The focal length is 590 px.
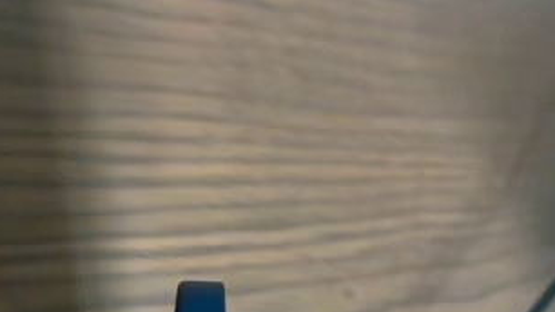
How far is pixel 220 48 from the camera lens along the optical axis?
176 mm

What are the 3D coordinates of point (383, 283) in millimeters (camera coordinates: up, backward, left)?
(-51, -235, -41)

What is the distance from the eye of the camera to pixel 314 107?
20.4 cm

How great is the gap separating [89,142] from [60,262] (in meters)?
0.031

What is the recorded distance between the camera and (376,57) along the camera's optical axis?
226 millimetres

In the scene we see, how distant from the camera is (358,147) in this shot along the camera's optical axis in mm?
221

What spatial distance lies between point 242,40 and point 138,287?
7.9 cm

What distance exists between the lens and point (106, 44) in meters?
0.150

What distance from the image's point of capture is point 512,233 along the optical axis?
30.6cm

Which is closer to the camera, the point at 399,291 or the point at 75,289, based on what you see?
the point at 75,289

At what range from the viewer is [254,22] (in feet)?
0.606

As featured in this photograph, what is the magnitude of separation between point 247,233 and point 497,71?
16.0cm

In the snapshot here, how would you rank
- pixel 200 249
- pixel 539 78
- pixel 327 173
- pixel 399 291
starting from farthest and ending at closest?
pixel 539 78
pixel 399 291
pixel 327 173
pixel 200 249

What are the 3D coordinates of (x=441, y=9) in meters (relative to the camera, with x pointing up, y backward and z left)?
(0.057, -0.253, -0.064)

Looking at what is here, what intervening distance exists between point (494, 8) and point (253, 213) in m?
0.161

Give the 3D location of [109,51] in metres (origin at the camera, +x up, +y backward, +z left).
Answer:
(0.027, -0.151, 0.043)

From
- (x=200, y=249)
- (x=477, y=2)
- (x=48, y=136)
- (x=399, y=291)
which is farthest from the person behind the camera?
(x=477, y=2)

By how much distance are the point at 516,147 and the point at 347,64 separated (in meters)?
0.129

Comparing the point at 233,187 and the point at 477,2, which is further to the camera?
the point at 477,2

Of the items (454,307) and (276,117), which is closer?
(276,117)

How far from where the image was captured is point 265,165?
0.190m

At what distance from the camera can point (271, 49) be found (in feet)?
0.623

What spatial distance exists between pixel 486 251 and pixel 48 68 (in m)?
0.225
